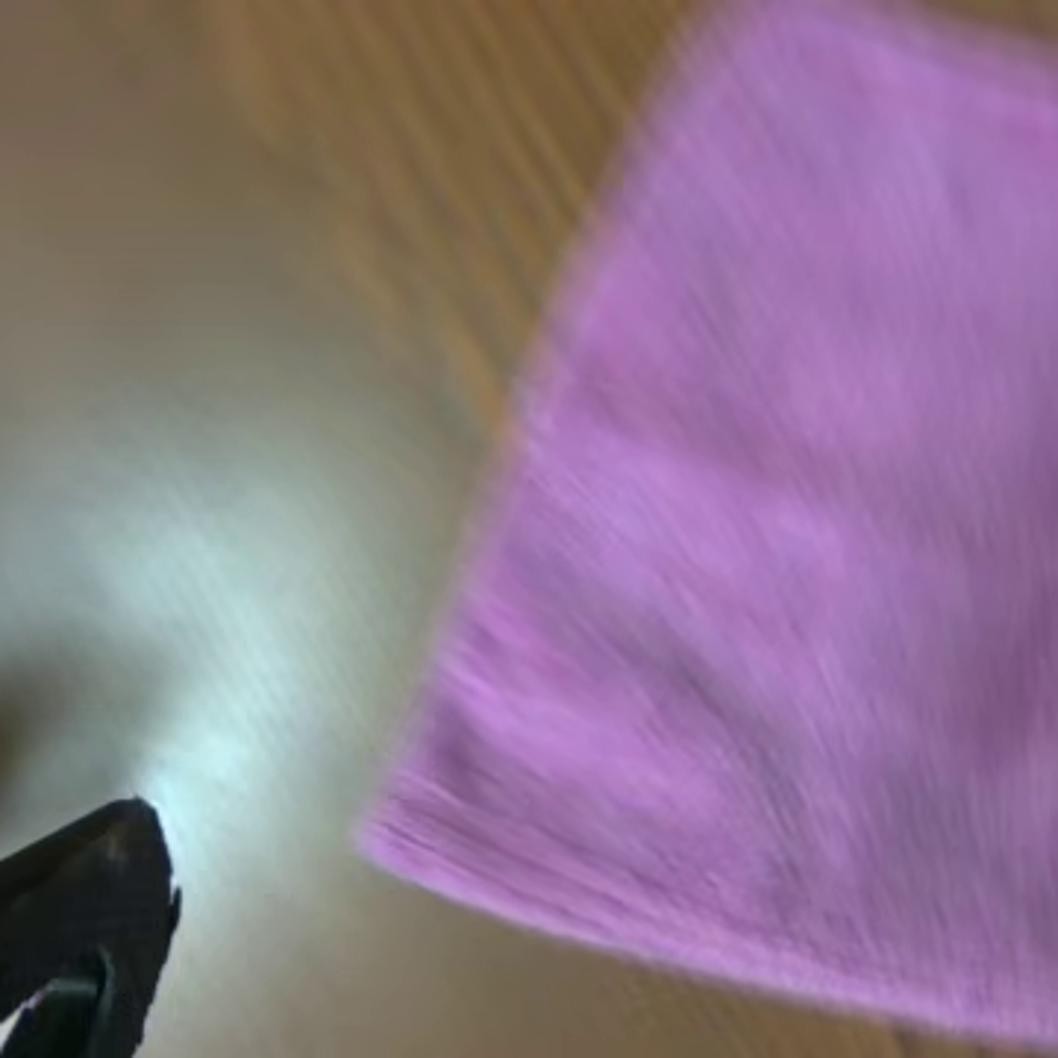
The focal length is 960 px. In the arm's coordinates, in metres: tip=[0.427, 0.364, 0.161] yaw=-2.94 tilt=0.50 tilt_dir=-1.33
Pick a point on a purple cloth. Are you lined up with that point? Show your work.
Purple cloth: pixel (1030, 495)
Going straight down, the gripper lands at: (629, 696)
Error right in the picture ≈ 0.107 m
Error up in the picture ≈ 0.056 m
Picture right, in the arm's axes = (cos(yaw), sin(yaw)) = (cos(-2.94), sin(-2.94)) = (-0.980, -0.200)
Picture up, in the arm's axes = (-sin(yaw), cos(yaw)) = (0.200, -0.980)
Move = error right × picture right + error up × picture up = 0.107 × (-0.980, -0.200) + 0.056 × (0.200, -0.980) = (-0.094, -0.076) m
New position = tip + move = (0.427, 0.364) + (-0.094, -0.076) = (0.333, 0.288) m
Distance to move = √((-0.094)² + (-0.076)²) = 0.121 m
Lined up (within 0.02 m)? 0.121 ≥ 0.02, so no
